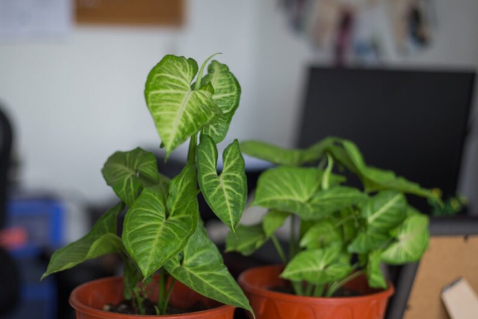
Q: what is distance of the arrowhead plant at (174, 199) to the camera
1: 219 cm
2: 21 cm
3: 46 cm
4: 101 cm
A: 4: 101 cm
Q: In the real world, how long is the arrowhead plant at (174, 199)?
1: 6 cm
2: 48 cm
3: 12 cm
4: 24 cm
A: 4: 24 cm
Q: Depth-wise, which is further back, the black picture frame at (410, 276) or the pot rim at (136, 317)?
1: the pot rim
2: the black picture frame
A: 2: the black picture frame
